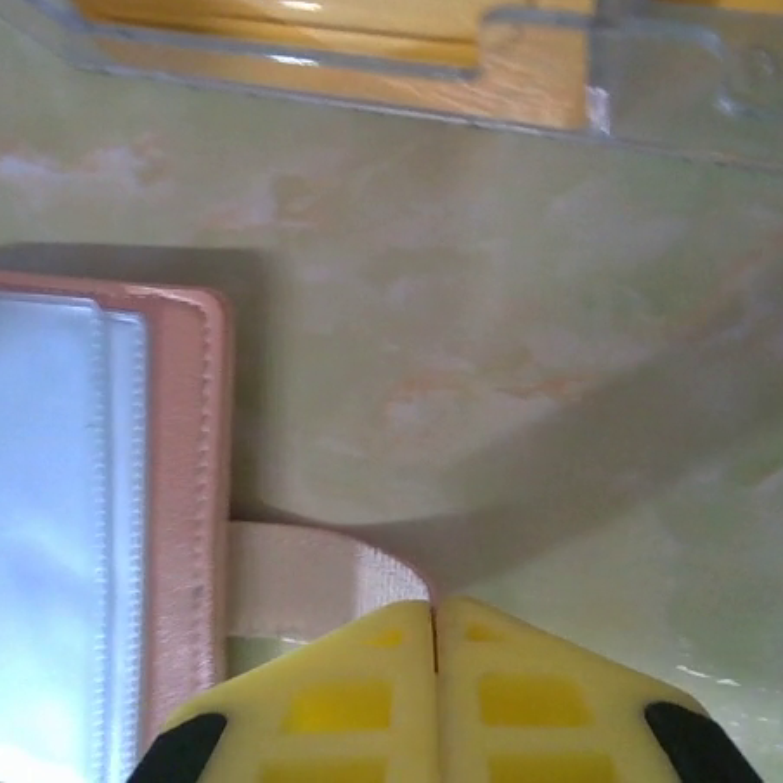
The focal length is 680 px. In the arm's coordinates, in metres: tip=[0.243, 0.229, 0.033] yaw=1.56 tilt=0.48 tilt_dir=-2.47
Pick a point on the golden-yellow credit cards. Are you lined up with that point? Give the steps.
Golden-yellow credit cards: pixel (297, 4)
Going straight down, the gripper lands at: (472, 575)
Offset right in the image ≈ -0.018 m
Offset up in the image ≈ 0.088 m
Image right, in the arm's axes = (cos(yaw), sin(yaw)) = (cos(1.56), sin(1.56)) = (0.011, 1.000)
Image up, in the arm's axes = (-sin(yaw), cos(yaw)) = (-1.000, 0.011)
Move = offset right * image right + offset up * image up = -0.018 * (0.011, 1.000) + 0.088 * (-1.000, 0.011) = (-0.088, -0.017) m
Goal = tip + move = (0.243, 0.229) + (-0.088, -0.017) = (0.155, 0.212) m
Length of the move = sqrt((-0.088)^2 + (-0.017)^2) = 0.090 m
Lined up (within 0.02 m)? 0.090 >= 0.02, so no
